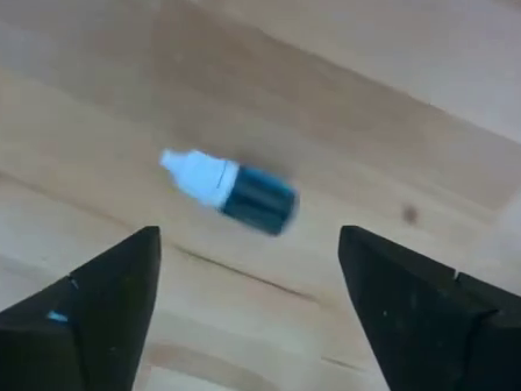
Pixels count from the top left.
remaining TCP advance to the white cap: 33 mm
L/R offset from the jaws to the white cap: Left 19 mm
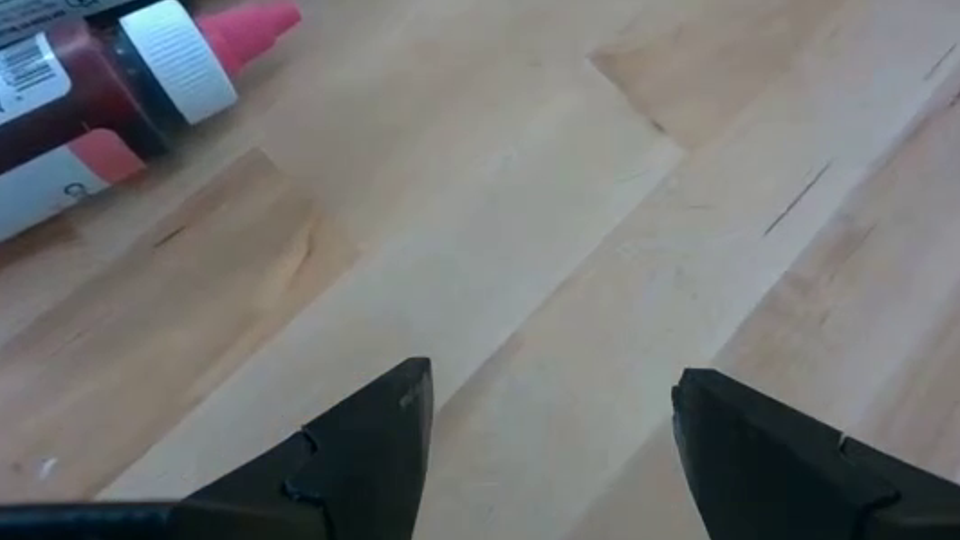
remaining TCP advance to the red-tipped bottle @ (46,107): 32 mm
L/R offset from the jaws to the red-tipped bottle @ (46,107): Left 108 mm
